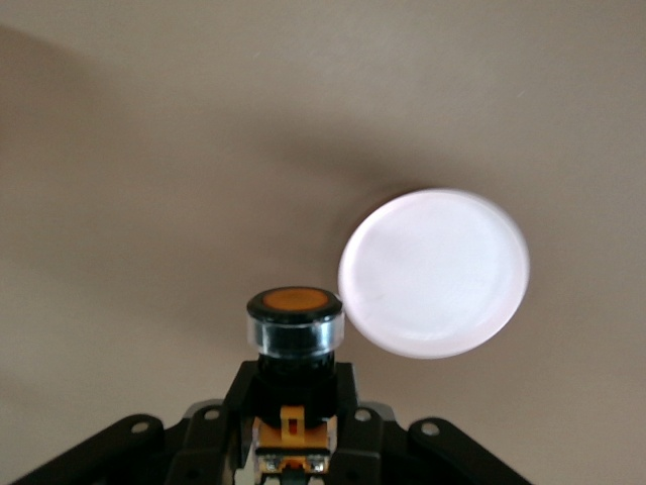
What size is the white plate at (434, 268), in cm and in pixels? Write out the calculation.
Actual size ≈ 19.3 cm
Edges: (368, 338), (499, 207)
Size in the image = √((499 - 368)² + (338 - 207)²) = 185 px
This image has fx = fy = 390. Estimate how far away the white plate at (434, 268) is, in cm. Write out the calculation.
Distance = focal length × actual size / size in the image = 390 × 19.3 / 185 = 40.7 cm
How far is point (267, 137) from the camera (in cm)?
38.1
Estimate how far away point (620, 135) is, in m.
0.345
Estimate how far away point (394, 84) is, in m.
0.351
